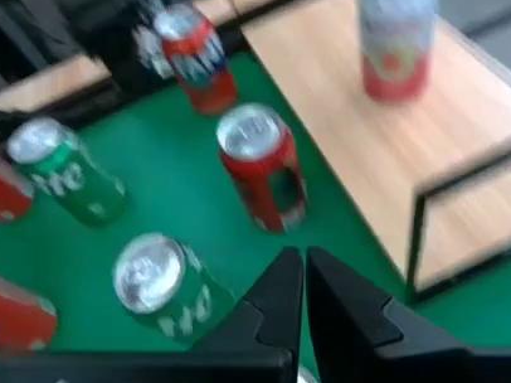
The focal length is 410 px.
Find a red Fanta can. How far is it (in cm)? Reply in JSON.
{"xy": [185, 29], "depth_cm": 44.1}
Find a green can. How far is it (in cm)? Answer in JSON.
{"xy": [48, 150], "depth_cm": 38.3}
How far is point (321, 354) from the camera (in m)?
0.088
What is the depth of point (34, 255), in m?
0.477
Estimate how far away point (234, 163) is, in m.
0.330
